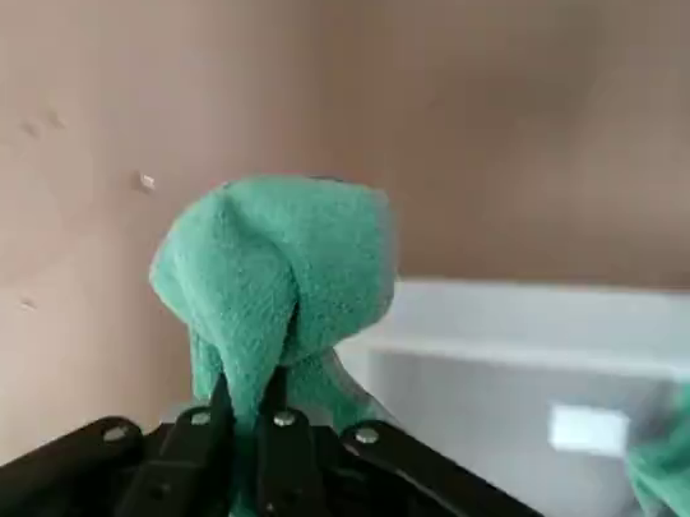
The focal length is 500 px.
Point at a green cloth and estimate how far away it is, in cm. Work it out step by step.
Pixel: (274, 268)
Edge pixels: (250, 179), (320, 409)
Apparent size = √((320 - 250)² + (409 - 179)²) = 240 px
Physical size ≈ 6.7 cm
Distance from the camera = focal length × physical size / apparent size = 500 × 6.7 / 240 = 14.0 cm
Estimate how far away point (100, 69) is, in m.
0.365
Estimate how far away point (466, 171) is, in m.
0.314
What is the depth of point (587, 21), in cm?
26.7
